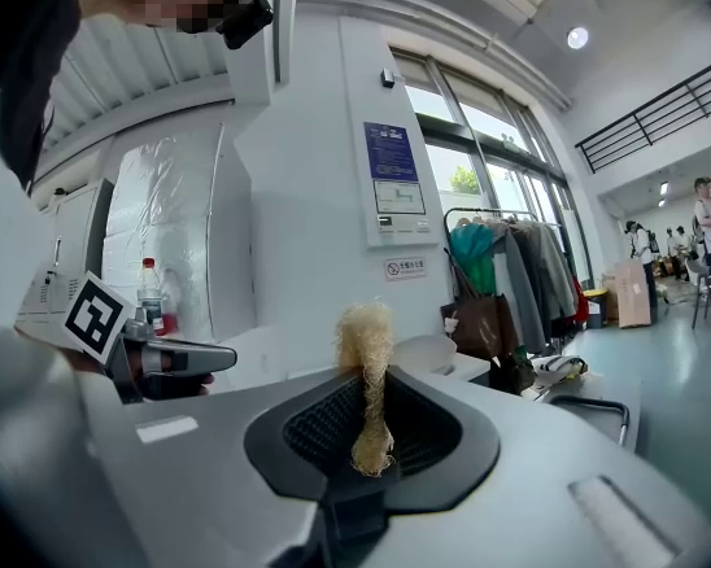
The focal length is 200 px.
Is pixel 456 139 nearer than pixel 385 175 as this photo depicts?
No

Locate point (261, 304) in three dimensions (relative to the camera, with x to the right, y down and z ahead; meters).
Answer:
(-0.422, 0.092, 0.853)

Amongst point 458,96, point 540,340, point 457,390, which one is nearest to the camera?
point 457,390

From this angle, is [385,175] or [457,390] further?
[385,175]

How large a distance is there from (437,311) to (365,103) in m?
1.464

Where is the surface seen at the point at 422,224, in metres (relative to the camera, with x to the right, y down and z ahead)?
(0.369, -0.330, 1.020)

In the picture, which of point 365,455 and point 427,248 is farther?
point 427,248

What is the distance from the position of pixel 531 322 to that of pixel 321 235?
112.4 cm

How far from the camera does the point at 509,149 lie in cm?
167.3

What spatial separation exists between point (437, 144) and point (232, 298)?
2072 millimetres

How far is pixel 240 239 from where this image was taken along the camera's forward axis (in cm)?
70.8

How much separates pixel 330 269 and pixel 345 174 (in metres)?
0.538

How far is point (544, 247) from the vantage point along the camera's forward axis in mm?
888

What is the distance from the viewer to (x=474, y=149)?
157.9 cm

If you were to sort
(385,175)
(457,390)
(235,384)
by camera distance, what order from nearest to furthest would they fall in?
(457,390) → (235,384) → (385,175)

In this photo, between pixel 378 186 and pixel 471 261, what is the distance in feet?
2.262

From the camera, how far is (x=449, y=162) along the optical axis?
158.3cm

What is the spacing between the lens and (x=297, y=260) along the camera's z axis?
36.02 inches

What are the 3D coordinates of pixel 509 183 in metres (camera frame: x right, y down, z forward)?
(1.776, -1.176, 1.714)

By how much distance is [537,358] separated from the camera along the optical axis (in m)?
1.197

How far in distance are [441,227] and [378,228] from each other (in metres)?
0.398

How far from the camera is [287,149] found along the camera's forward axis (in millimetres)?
946

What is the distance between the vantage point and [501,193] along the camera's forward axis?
1.644 metres
